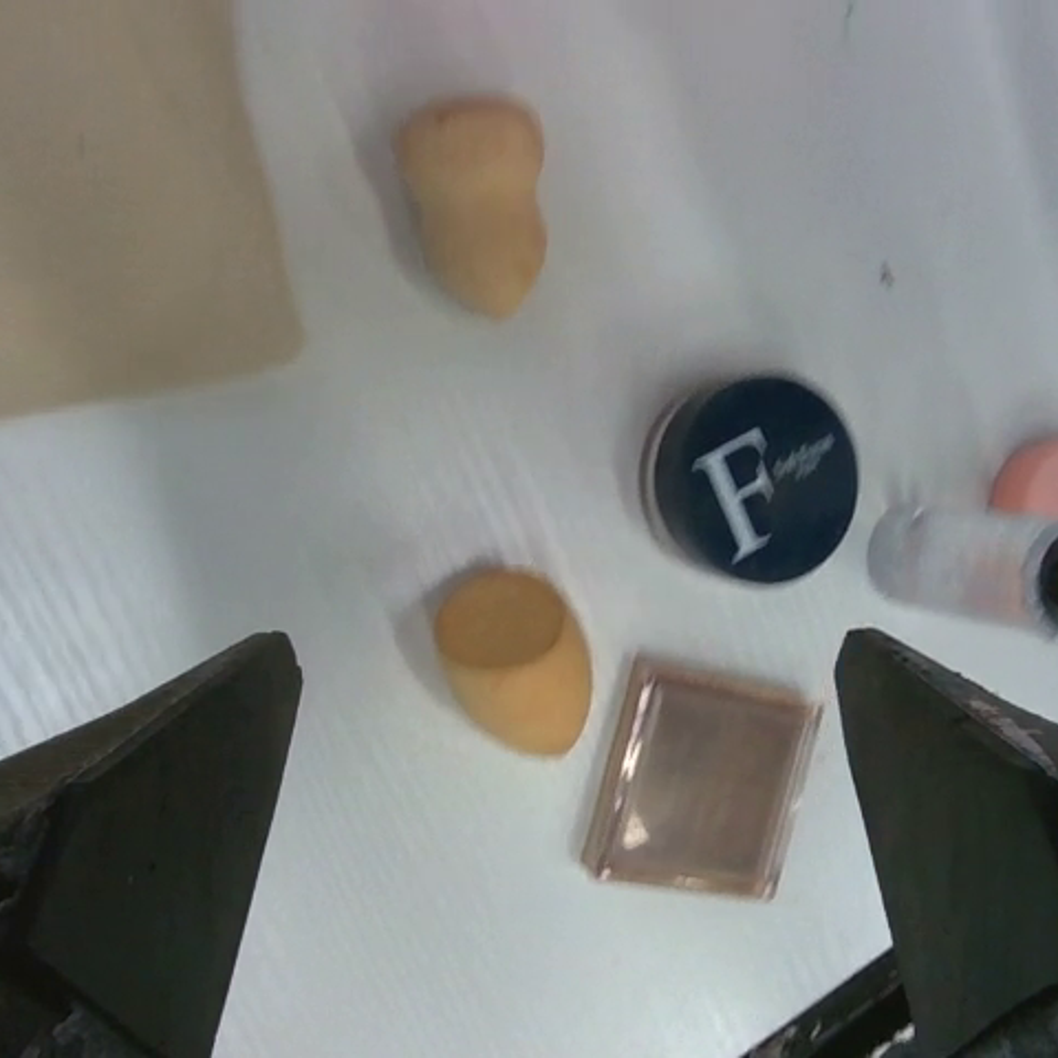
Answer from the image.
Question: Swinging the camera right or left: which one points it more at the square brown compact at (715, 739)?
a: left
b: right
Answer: b

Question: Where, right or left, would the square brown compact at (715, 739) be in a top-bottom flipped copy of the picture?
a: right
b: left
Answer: a

